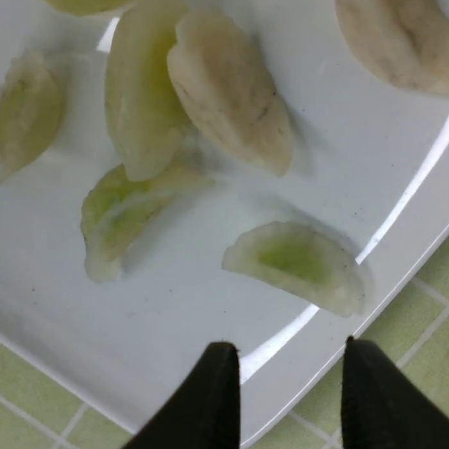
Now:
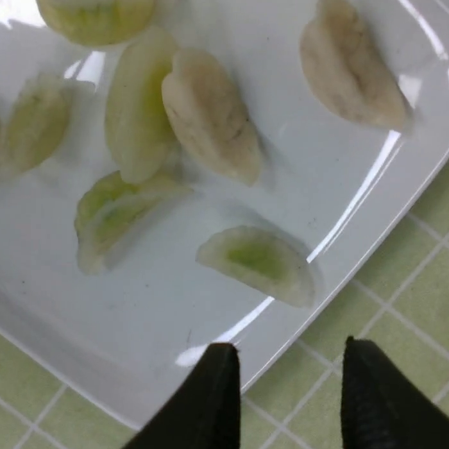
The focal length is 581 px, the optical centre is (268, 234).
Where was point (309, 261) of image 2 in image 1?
[358, 260]
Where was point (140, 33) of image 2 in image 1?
out of view
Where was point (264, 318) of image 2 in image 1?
[306, 329]
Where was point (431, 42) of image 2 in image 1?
out of view
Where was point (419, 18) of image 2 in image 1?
out of view
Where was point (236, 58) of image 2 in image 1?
[258, 17]
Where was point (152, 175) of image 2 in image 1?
[164, 168]
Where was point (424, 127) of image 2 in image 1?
out of view
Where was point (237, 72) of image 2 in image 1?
[260, 34]
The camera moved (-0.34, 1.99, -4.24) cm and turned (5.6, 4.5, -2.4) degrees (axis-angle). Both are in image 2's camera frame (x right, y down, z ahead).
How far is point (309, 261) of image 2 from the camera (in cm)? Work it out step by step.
Same point in image 1: (358, 260)
Lens distortion: small
Without the rotation = (358, 260) rotated by (-5.6, -4.5, 2.4) degrees = (310, 320)
Parallax in y = 320 − 261 = 59 px
Pixels from centre = 320 − 234 = 86 px
Depth = (focal length × move down − pixels from centre × move ahead) / parallax = (581 × 1.99 − 86 × (-4.24)) / 59 = (1156.19 − (-364.64)) / 59 = 1520.83 / 59 = 25.8 cm
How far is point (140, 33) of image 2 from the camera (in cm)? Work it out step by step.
Same point in image 1: out of view, so can't triangulate
Depth by eye ≈ 24.7 cm
